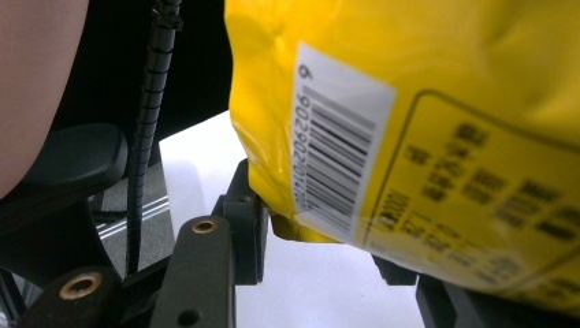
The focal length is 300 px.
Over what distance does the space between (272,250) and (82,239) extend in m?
0.18

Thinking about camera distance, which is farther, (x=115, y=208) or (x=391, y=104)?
(x=115, y=208)

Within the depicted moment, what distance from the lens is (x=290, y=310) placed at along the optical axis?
0.666 feet

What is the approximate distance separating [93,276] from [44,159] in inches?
9.08

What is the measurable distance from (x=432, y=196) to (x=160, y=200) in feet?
4.23

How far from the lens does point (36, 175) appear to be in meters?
0.22

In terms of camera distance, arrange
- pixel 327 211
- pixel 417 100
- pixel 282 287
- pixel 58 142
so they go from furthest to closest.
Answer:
pixel 58 142 > pixel 282 287 > pixel 327 211 > pixel 417 100

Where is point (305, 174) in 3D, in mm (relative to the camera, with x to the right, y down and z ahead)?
(3, 2, 64)

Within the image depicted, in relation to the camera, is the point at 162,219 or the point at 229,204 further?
the point at 162,219

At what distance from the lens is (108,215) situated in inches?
46.93

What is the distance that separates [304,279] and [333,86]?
7.63 inches

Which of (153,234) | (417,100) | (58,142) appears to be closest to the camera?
(417,100)

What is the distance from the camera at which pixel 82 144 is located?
0.24 metres

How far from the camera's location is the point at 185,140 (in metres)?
0.36

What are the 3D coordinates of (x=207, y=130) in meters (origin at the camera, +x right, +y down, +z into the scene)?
(-0.102, -0.041, 0.368)

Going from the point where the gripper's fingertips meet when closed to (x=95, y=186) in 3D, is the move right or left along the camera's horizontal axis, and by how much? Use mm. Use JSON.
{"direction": "left", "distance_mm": 154}

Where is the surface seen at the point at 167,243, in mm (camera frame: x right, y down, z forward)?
(-435, 287, 1057)

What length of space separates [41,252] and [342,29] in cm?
32.9

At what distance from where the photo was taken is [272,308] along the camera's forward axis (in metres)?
0.21

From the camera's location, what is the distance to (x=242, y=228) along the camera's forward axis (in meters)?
0.08

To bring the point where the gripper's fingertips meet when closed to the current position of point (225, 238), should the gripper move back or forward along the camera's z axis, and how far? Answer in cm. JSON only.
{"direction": "back", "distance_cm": 4.2}

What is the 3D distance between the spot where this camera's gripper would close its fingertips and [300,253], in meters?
0.13

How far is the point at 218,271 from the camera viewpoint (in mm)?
61

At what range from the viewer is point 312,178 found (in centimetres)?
6.4

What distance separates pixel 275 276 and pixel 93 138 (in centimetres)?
19.1

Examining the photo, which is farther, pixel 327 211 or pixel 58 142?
pixel 58 142

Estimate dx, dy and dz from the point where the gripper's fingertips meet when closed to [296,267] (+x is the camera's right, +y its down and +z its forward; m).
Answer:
(-0.004, 0.072, 0.112)
